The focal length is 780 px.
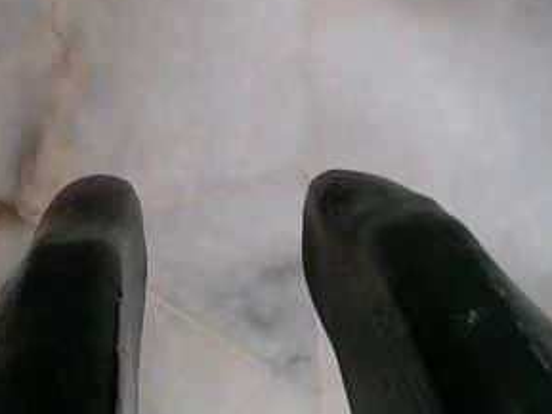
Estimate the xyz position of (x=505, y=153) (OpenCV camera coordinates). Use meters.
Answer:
(0.195, -0.048, 0.708)

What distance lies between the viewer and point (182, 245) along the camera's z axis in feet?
2.172

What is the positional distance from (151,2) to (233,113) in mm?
124

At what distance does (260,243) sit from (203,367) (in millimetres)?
115

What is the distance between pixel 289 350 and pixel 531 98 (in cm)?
30.6

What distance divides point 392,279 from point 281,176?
60.4 centimetres

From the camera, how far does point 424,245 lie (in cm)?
7.5

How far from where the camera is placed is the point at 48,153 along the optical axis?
25.59 inches

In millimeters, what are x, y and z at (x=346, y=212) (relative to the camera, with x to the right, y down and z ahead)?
(7, 0, 86)

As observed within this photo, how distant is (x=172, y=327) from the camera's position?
65.7 centimetres

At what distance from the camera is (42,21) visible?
25.70 inches

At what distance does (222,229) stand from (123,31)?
0.196m

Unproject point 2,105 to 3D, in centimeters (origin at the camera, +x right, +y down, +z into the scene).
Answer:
(-24.1, -8.9, 64.6)

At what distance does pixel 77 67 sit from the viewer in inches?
25.80

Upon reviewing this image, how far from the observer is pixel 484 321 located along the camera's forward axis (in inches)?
2.63

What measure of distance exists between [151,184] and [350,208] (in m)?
0.586

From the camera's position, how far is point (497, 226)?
705 mm

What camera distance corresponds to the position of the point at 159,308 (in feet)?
2.158
